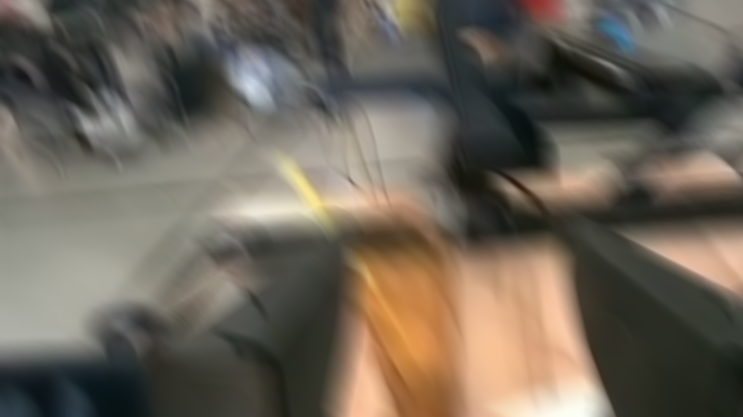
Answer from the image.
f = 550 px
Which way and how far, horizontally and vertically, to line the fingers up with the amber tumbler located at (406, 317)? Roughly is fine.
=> 18 millimetres to the left / 209 millimetres down
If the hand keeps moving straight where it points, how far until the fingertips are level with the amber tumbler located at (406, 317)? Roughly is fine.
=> 259 millimetres
